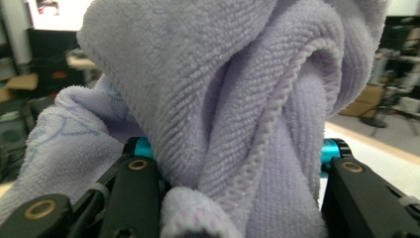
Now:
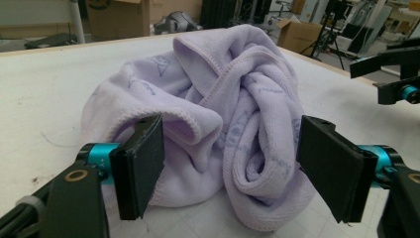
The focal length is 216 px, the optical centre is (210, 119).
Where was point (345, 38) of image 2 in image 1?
[413, 99]
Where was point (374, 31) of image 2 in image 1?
out of view
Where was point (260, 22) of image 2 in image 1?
hidden
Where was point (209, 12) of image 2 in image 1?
hidden
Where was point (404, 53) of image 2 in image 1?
out of view
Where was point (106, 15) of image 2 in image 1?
hidden
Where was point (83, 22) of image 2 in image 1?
hidden
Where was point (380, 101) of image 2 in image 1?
out of view
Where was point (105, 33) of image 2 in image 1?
hidden
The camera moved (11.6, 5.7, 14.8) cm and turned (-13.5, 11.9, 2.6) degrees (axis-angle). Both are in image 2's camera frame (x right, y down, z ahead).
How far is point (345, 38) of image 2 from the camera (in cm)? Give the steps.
In image 1: (413, 99)
Lens distortion: small
Corrected for the turn = (413, 99) rotated by (13.5, -11.9, -2.6) degrees = (347, 45)
Shift in y = 45 - 38 = 7 px, too small to triangulate
Depth ≈ 279.3 cm
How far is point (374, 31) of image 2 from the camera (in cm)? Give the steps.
In image 1: out of view, so can't triangulate
Depth ≈ 281.0 cm
